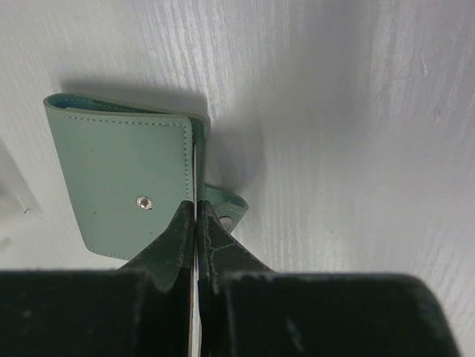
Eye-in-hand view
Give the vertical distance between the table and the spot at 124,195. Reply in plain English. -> It's 1.7 centimetres up.
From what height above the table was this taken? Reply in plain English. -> The camera is at 13.8 centimetres.
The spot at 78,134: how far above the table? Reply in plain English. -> It's 1.9 centimetres up.
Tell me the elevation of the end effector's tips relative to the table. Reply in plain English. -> The drop is 3.5 centimetres.
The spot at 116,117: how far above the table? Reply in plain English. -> It's 1.6 centimetres up.
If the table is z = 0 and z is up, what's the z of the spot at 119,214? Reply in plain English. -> It's 1.8 centimetres up.
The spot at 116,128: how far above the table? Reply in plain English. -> Its height is 1.7 centimetres.
